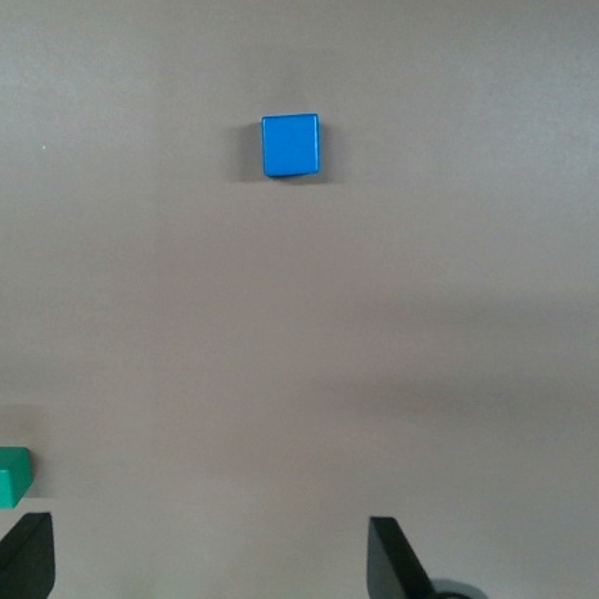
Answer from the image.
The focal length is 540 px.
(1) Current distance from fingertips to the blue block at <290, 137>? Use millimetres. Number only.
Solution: 383
